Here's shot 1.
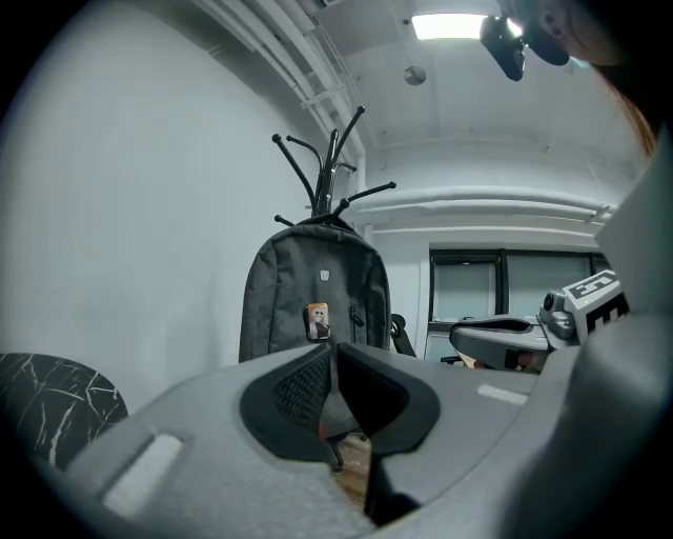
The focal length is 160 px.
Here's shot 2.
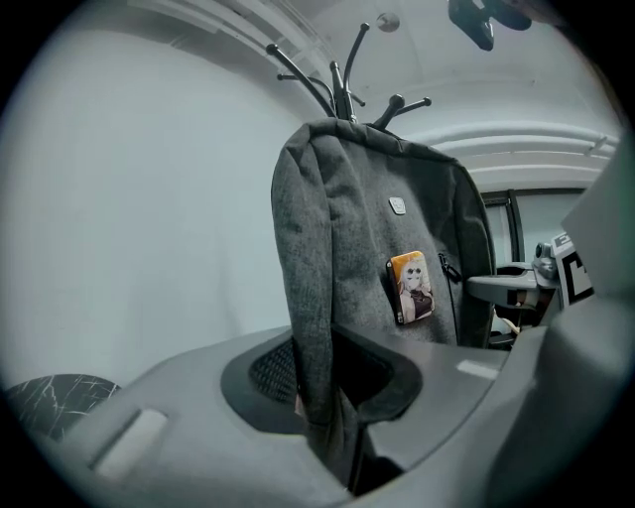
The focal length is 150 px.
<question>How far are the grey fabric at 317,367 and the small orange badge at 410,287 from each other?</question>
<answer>The grey fabric at 317,367 and the small orange badge at 410,287 sit about 0.113 m from each other.</answer>
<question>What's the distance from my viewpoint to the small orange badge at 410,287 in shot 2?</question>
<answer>Looking through the camera, the small orange badge at 410,287 in shot 2 is about 0.135 m away.</answer>
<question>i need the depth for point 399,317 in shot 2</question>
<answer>As far as I can tell, point 399,317 in shot 2 is 0.130 m from the camera.</answer>
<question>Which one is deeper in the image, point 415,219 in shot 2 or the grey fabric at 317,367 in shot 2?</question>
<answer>Of the grey fabric at 317,367 in shot 2 and point 415,219 in shot 2, the camera is farther from point 415,219 in shot 2.</answer>
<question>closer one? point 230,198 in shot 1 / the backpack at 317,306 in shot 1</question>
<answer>The nearer to the camera, of point 230,198 in shot 1 and the backpack at 317,306 in shot 1, is the backpack at 317,306 in shot 1.</answer>
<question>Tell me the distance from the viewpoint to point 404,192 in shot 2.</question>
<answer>The z-distance from the camera to point 404,192 in shot 2 is 0.167 m.</answer>
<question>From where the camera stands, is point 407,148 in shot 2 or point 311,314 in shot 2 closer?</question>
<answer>Comparing point 407,148 in shot 2 and point 311,314 in shot 2, the smaller distance from the camera belongs to point 311,314 in shot 2.</answer>
